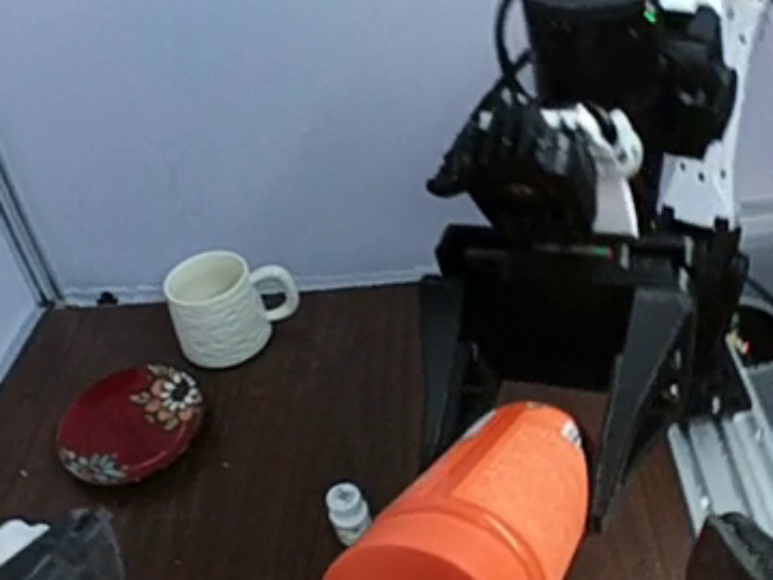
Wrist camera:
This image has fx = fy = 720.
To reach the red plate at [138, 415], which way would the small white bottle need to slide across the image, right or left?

left

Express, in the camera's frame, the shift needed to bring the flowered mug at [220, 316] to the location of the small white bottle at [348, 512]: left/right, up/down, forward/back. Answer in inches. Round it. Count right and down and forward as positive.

[+5, +4, -8]

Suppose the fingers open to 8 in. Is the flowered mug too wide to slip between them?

no

